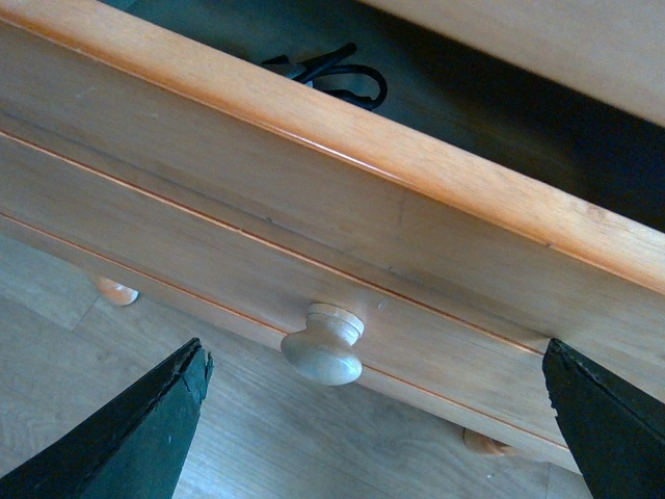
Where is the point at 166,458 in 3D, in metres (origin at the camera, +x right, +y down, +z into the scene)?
(-0.033, 0.040, 0.081)

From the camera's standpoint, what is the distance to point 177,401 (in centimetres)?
8.3

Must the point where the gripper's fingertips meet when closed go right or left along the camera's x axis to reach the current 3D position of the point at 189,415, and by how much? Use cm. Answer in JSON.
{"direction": "left", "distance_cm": 3.9}

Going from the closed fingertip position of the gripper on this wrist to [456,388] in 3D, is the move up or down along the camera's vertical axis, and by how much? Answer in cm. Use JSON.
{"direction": "down", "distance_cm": 2.2}

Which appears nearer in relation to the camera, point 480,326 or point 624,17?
point 624,17

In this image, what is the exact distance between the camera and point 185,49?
68 mm

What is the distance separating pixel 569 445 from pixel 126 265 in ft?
0.506

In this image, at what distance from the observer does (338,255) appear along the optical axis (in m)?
0.090

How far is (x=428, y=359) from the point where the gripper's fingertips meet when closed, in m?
0.032

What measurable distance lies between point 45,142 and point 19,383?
16.59 inches

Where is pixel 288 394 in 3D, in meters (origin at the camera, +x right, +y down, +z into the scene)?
(-0.048, 0.149, 0.439)

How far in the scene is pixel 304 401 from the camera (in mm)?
438

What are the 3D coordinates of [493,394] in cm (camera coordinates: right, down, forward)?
(5.0, 4.4, 12.9)

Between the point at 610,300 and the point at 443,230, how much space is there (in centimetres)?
3.7

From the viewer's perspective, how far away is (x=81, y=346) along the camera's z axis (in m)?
0.428

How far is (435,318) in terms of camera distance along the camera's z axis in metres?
0.100

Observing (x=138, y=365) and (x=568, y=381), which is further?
(x=138, y=365)

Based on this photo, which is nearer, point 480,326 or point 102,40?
point 102,40

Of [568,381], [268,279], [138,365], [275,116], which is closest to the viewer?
[275,116]

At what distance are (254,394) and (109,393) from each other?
14.3cm

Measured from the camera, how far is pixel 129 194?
101 mm

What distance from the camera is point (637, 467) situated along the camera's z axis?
0.072 metres

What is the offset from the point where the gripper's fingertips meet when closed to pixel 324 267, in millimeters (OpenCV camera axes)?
(-10, -19, -2)

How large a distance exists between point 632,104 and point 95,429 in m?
0.118

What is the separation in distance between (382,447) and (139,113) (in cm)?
43.2

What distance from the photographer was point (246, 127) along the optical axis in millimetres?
65

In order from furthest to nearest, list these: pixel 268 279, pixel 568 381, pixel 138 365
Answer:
pixel 138 365 > pixel 268 279 > pixel 568 381
